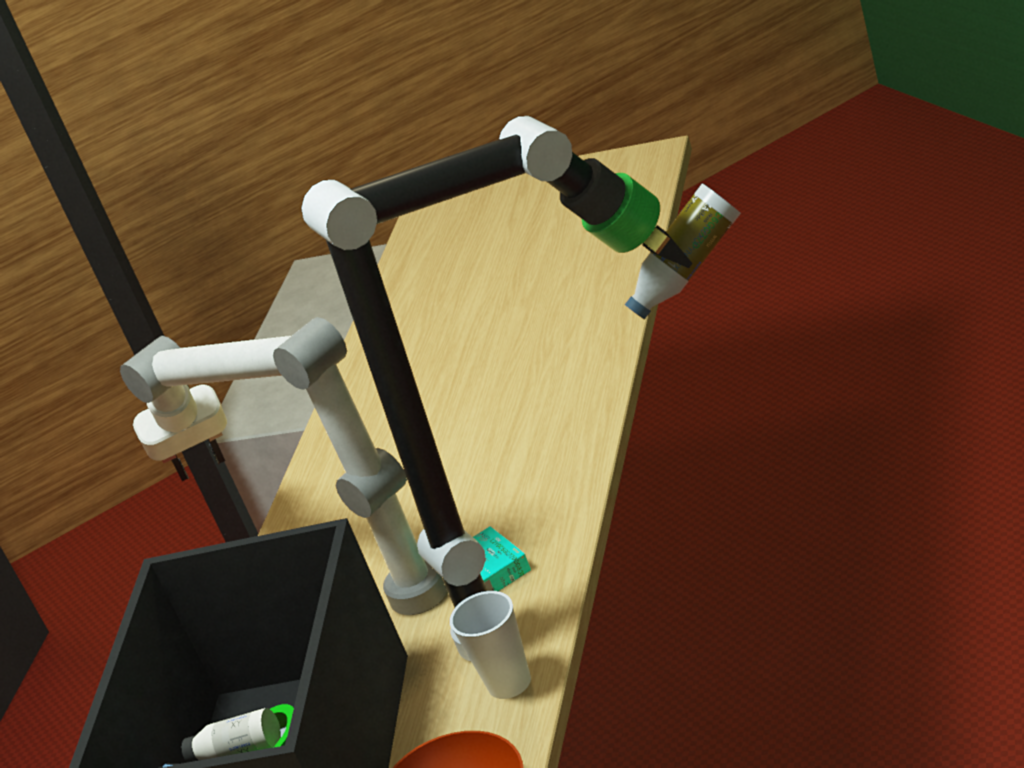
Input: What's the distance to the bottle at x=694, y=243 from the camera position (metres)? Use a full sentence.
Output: The camera is separated from the bottle at x=694, y=243 by 2.23 m.
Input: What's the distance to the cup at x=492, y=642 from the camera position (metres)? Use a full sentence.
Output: The camera is separated from the cup at x=492, y=642 by 2.18 m.
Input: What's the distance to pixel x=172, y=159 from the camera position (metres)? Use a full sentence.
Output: The camera is separated from pixel x=172, y=159 by 4.36 m.
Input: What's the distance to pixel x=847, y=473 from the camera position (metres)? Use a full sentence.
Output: The camera is separated from pixel x=847, y=473 by 3.87 m.
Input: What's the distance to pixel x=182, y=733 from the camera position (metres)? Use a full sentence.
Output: The camera is separated from pixel x=182, y=733 by 2.28 m.
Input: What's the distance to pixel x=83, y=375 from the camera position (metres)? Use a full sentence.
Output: The camera is separated from pixel x=83, y=375 by 4.45 m.
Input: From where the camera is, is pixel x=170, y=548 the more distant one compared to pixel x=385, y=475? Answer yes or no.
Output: yes
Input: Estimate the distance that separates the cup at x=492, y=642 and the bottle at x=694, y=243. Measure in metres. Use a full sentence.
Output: A string stretched from the cup at x=492, y=642 to the bottle at x=694, y=243 would measure 0.52 m.
